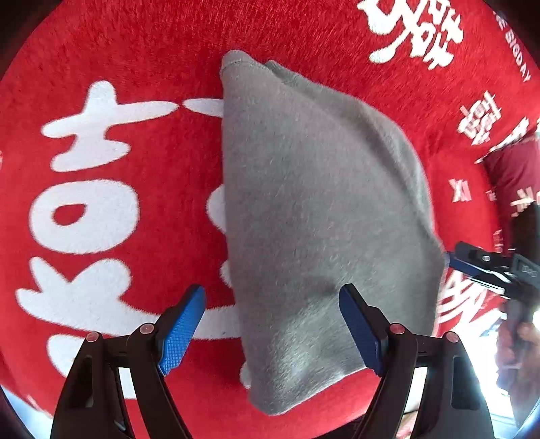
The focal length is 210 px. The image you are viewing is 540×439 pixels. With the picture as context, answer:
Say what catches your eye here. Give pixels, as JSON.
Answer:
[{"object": "cloth-covered table", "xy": [134, 60]}]

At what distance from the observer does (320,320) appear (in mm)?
123

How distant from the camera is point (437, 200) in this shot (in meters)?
0.273

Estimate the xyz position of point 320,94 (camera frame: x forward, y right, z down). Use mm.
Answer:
(176, 51, -138)

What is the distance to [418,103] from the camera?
21.5cm

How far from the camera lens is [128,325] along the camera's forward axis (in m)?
0.137

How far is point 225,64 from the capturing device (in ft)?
0.497

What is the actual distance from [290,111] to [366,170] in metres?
0.079

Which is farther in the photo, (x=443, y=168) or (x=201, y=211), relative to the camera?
(x=443, y=168)

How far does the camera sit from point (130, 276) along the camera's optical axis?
146 millimetres

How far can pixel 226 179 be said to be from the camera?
0.476 ft

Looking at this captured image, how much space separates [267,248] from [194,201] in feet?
0.278

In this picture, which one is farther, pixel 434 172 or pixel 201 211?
pixel 434 172

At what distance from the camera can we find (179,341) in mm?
75

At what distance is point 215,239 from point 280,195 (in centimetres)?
7.3

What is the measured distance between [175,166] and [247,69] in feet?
0.367

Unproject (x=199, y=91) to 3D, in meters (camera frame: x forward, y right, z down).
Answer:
(0.184, -0.080, -0.153)

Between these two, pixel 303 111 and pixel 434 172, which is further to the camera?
pixel 434 172
